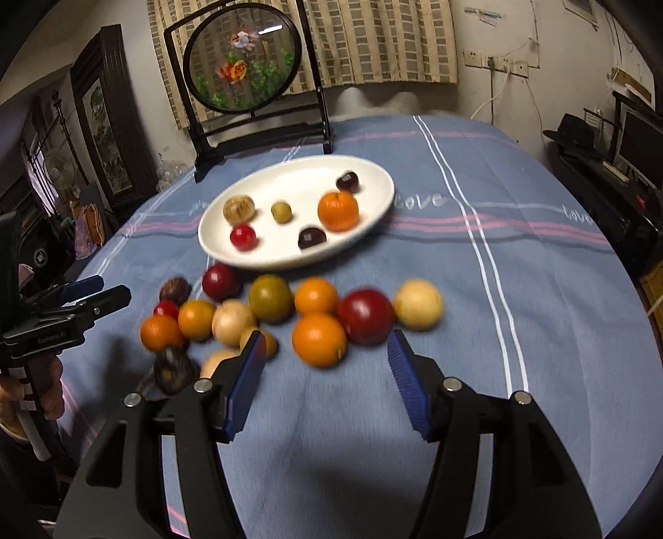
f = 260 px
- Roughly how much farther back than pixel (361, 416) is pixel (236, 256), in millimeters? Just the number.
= 136
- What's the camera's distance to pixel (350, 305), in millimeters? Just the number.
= 176
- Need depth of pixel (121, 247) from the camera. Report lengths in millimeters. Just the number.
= 394
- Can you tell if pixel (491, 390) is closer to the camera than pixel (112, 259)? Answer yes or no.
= yes
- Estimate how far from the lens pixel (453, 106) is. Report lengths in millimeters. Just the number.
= 881
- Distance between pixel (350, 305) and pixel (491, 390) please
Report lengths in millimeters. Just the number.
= 121
